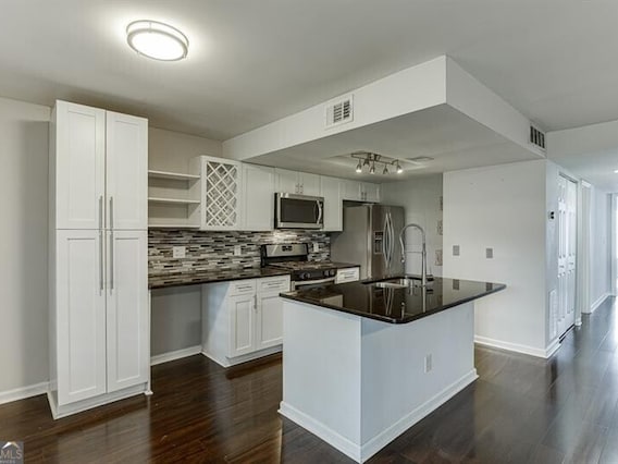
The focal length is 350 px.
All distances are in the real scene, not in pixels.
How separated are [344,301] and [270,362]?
1.75 metres

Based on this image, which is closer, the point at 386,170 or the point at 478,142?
the point at 478,142

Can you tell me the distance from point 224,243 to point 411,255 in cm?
301

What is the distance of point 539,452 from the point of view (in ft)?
7.07

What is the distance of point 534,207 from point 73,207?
4.41 meters

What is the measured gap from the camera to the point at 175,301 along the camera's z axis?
3.72 metres

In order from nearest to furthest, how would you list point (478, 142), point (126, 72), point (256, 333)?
point (126, 72) < point (478, 142) < point (256, 333)

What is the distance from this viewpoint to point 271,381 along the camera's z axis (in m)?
3.16

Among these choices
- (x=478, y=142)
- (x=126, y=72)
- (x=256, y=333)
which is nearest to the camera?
(x=126, y=72)

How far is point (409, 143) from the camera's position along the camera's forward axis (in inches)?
121

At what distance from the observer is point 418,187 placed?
5.46 m

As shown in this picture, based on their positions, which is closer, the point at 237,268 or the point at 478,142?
the point at 478,142

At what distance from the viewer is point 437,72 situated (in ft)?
7.09

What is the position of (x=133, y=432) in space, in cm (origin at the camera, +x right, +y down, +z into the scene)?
(-120, 137, 235)

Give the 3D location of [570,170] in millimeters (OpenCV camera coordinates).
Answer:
(3363, -790, 4517)

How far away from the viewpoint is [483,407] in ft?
8.82

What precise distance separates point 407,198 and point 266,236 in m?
2.46

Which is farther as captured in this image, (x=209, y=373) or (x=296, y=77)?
(x=209, y=373)

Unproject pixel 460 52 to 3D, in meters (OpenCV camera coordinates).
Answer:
(0.91, -1.08, 2.11)

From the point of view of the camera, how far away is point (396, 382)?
237 centimetres

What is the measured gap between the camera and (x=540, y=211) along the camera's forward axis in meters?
3.79

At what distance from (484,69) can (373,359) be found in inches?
80.2

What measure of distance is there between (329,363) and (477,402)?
1371mm
